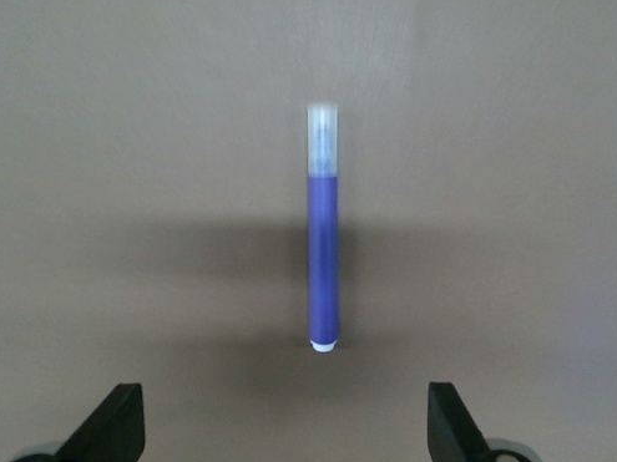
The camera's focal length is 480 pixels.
* **point (378,458) observed depth:** 288 mm
* **est. distance point (545,253) to point (507,107):** 83 mm
* **estimated depth of point (89,339):** 277 mm
* **distance camera to point (35,397):** 283 mm
* **point (156,308) depth from viewpoint:** 274 mm
* **estimated depth of point (545,253):** 266 mm
* **point (379,396) depth:** 281 mm
* **range to point (507,107):** 253 mm
